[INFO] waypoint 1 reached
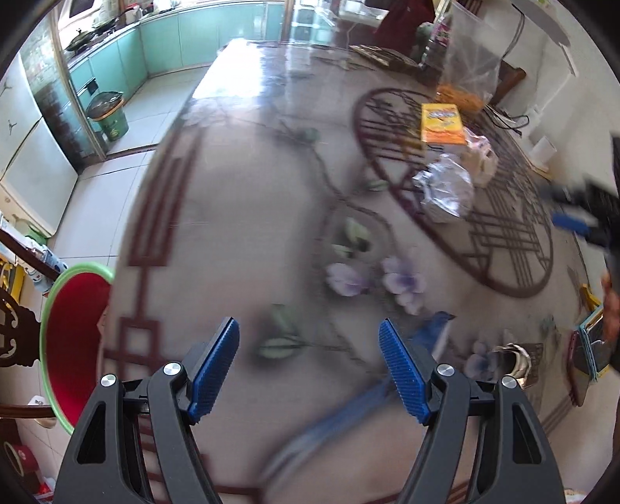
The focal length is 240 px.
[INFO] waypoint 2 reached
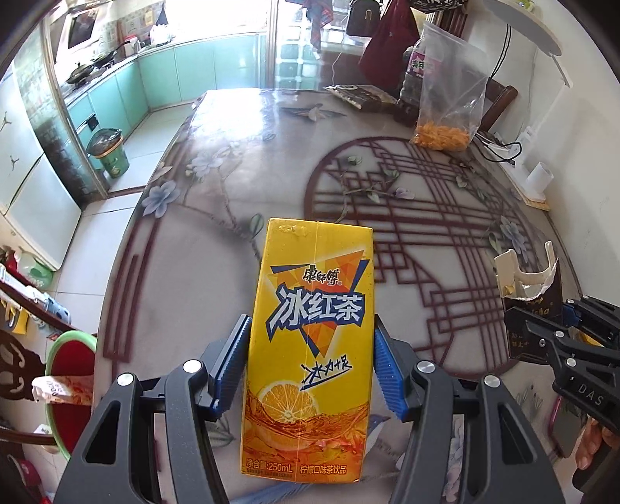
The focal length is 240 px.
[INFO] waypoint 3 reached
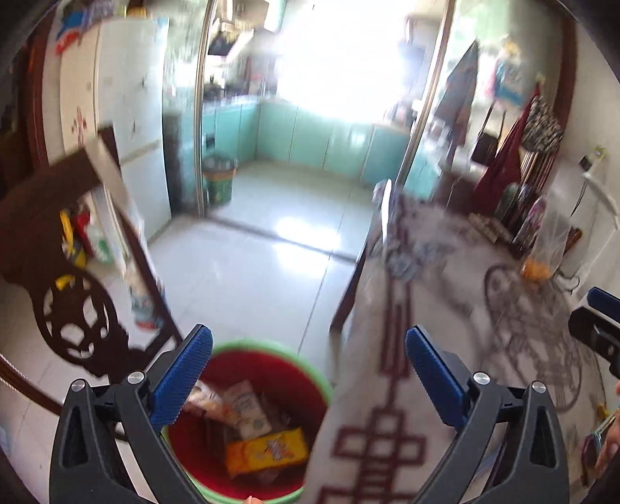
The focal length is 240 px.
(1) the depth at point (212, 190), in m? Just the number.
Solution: 1.727
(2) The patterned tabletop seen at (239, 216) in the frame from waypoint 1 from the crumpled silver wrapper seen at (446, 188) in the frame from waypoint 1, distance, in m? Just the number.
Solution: 0.188
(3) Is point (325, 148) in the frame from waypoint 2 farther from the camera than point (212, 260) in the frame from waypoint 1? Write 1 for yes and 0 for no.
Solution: 1
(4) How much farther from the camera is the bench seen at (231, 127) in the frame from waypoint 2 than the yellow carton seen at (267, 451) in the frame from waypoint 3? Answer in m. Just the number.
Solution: 0.102
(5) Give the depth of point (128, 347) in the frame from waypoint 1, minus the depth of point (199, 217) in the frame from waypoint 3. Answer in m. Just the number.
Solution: -1.514
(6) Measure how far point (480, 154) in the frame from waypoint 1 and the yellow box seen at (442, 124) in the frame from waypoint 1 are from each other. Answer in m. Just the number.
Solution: 0.068
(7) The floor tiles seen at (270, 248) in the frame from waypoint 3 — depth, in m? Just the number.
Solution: 1.521
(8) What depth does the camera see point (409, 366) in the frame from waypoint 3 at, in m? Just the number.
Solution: 0.256
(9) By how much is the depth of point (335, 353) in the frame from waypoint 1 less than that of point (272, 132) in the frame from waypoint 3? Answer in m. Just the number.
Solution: 2.317
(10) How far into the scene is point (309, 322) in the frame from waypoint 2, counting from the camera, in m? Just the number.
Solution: 0.102
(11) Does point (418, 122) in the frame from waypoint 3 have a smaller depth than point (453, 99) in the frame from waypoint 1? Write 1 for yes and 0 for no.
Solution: 0
